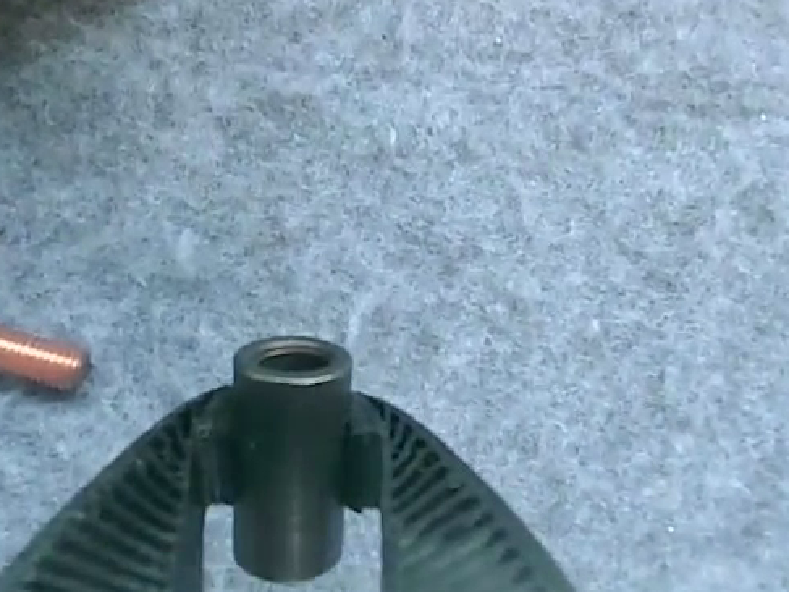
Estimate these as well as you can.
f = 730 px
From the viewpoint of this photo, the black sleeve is 12 centimetres away.
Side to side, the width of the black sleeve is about 2 centimetres.
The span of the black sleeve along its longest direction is 4 centimetres.
